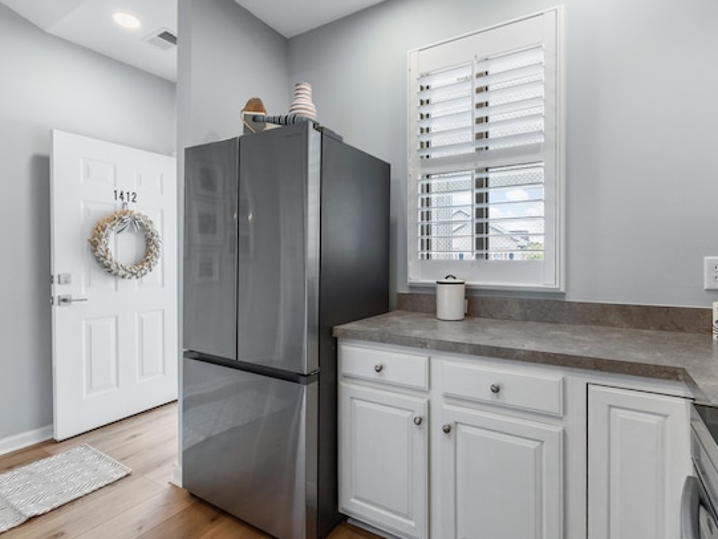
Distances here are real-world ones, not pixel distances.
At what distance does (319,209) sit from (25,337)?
234 cm

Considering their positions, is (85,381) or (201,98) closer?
(201,98)

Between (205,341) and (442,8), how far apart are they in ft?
6.88

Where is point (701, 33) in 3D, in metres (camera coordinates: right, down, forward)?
(1.33, -0.92, 1.46)

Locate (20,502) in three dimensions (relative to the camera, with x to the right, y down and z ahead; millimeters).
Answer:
(-1651, 1137, 1922)

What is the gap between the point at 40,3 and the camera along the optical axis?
2.32 m

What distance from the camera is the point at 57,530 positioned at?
174cm

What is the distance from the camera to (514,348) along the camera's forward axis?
1.26 m

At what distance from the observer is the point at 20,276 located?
251 cm

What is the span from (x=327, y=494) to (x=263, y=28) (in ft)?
8.57

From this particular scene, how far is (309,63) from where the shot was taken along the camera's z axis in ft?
8.19

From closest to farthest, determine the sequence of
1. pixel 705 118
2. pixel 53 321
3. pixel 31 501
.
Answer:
pixel 705 118, pixel 31 501, pixel 53 321

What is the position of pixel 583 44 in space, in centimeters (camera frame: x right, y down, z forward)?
(99, -99, 167)

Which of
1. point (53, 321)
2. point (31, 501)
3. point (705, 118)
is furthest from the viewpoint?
point (53, 321)

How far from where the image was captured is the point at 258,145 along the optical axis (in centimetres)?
163

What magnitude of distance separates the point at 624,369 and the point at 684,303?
68cm

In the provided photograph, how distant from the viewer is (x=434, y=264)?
206cm

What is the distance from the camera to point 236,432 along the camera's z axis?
1741 mm

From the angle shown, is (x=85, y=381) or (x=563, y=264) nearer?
(x=563, y=264)

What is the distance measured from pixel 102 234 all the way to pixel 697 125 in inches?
130

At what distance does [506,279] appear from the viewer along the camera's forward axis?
1.86 m

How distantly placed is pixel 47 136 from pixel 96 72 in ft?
2.03

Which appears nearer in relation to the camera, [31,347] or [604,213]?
[604,213]
